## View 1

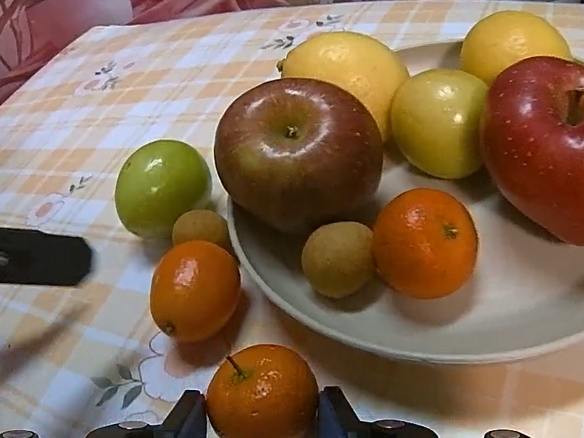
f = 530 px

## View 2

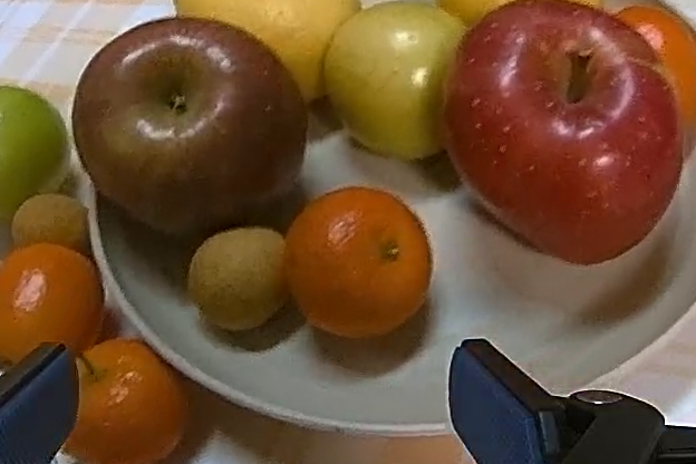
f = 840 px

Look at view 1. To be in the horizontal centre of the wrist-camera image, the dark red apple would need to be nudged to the left.
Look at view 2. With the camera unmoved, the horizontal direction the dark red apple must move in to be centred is left.
